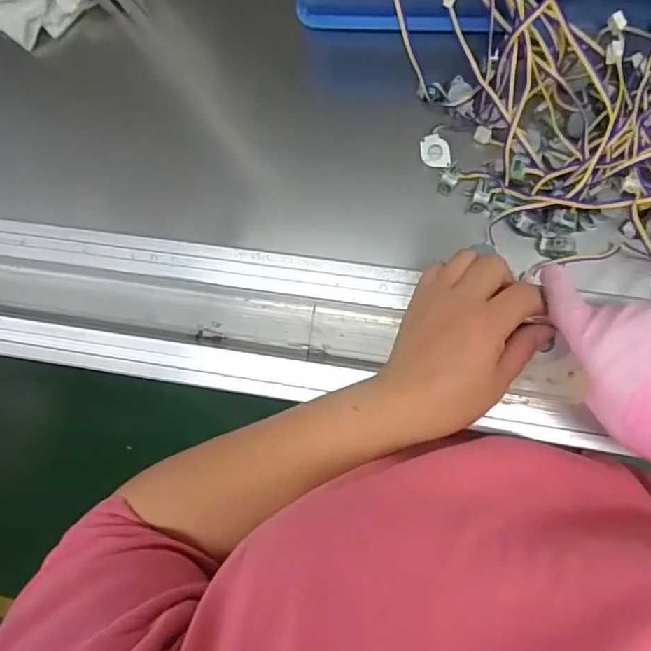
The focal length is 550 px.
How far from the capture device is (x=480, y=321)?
0.305 metres

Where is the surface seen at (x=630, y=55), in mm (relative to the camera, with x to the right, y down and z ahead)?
(234, -207, 413)

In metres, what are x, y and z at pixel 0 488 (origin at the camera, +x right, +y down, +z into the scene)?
(-0.970, 0.485, 1.704)

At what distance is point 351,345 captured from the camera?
1.661 ft

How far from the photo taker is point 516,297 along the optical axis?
1.070 ft

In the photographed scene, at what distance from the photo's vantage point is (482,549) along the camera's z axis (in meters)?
0.237

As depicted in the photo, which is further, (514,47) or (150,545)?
(514,47)

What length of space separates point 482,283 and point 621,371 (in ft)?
0.299

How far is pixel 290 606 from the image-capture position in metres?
0.213

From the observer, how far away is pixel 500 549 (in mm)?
240

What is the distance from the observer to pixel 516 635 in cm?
20.3

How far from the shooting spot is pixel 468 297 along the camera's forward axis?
31.9 cm

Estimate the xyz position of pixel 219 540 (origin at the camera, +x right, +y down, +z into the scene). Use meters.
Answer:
(-0.059, 0.120, 0.317)

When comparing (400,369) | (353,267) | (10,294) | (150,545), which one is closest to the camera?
(150,545)

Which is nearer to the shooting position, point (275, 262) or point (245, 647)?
point (245, 647)

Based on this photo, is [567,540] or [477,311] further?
[477,311]

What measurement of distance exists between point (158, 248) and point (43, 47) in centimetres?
32.9

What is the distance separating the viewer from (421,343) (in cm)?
33.1

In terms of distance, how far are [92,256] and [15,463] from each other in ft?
5.238

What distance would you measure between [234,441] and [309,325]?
17.5 centimetres

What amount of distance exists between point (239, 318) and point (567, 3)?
16.14 inches

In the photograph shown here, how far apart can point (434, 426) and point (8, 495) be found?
1.804 meters

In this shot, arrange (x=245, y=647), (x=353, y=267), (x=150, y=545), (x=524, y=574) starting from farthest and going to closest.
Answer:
(x=353, y=267) > (x=150, y=545) > (x=524, y=574) > (x=245, y=647)
